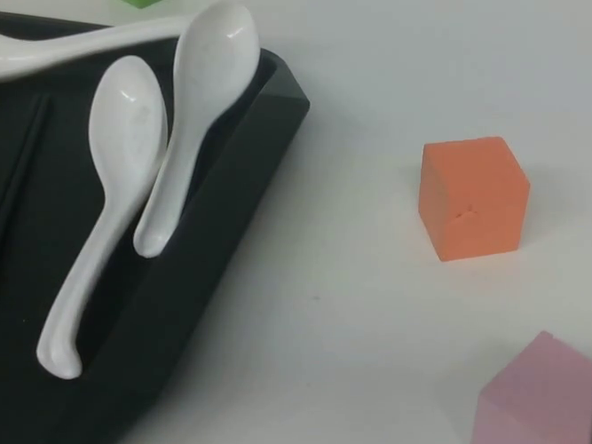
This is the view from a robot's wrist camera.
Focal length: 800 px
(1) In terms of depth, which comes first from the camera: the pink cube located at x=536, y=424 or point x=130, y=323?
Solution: pink cube located at x=536, y=424
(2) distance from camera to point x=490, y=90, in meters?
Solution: 0.404
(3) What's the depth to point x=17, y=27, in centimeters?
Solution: 43.7
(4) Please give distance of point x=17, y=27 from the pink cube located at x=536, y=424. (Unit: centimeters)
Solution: 34.3
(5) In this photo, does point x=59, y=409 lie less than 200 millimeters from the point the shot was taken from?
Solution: No.
